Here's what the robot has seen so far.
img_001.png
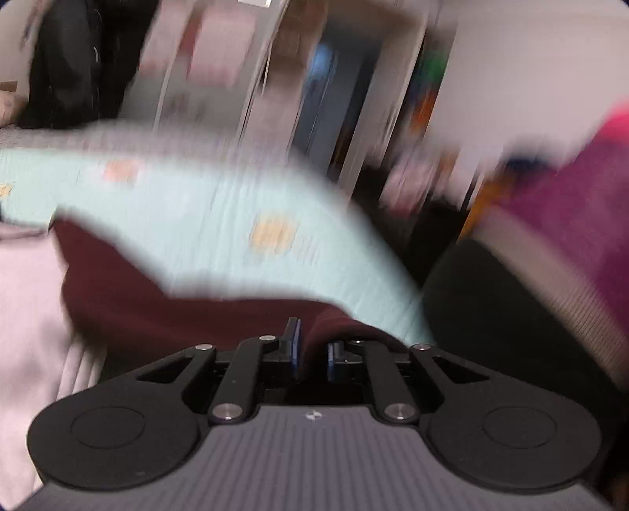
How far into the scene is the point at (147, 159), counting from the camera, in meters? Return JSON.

{"result_m": 0.769}

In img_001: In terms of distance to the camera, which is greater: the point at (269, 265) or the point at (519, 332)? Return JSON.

{"result": "point at (269, 265)"}

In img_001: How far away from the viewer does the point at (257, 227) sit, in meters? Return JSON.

{"result_m": 0.459}

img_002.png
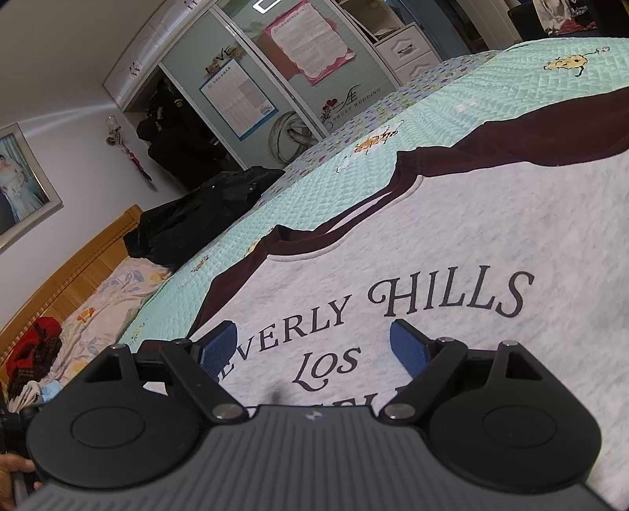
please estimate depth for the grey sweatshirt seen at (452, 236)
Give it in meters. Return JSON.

{"result_m": 0.150}

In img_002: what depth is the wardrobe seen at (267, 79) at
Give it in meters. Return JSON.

{"result_m": 2.015}

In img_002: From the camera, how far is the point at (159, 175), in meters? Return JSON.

{"result_m": 2.395}

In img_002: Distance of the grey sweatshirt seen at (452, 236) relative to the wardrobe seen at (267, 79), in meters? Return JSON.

{"result_m": 2.360}

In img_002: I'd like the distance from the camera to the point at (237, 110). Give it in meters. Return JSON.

{"result_m": 2.190}

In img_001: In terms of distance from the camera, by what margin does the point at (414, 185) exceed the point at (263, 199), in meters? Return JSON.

{"result_m": 0.950}

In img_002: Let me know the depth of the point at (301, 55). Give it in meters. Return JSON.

{"result_m": 1.878}

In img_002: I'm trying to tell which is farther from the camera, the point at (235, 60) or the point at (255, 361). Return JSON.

{"result": "point at (235, 60)"}

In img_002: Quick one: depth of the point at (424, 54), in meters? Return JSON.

{"result_m": 1.714}

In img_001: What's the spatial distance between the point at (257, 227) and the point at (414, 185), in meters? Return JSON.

{"result_m": 1.302}

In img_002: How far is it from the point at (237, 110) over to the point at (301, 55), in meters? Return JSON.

{"result_m": 0.708}

